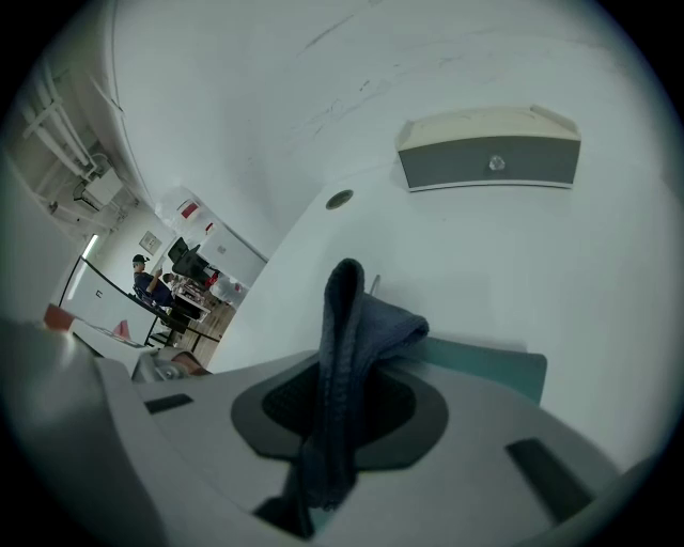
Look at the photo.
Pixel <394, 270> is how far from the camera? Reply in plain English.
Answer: Around 0.156 meters.
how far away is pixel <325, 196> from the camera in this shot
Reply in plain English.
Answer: It's about 0.368 meters away.
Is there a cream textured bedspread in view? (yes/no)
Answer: No
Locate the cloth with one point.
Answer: <347, 352>
